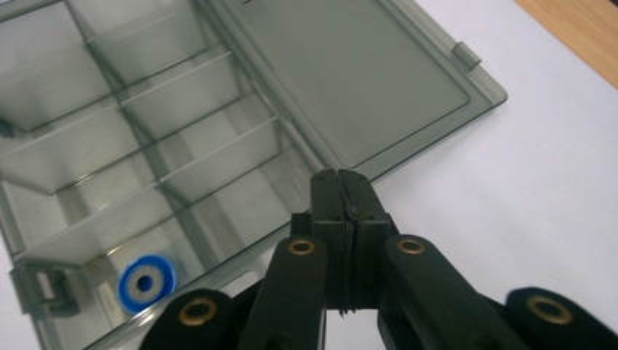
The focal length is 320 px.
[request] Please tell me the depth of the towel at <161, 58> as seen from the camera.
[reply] I can't tell, because I don't see any towel.
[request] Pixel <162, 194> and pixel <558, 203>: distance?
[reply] I get 22.5 centimeters.
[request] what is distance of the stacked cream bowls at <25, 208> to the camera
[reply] I don't see any stacked cream bowls in this image.
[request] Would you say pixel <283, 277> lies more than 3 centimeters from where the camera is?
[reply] Yes
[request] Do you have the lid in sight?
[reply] Yes
